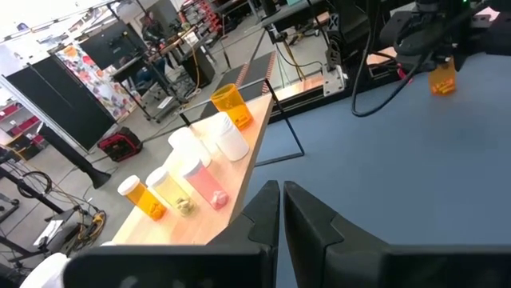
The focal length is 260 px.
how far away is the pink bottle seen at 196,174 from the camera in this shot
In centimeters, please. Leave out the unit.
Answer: 26.5
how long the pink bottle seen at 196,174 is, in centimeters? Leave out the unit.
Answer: 6.6
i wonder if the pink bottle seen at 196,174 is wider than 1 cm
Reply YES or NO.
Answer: YES
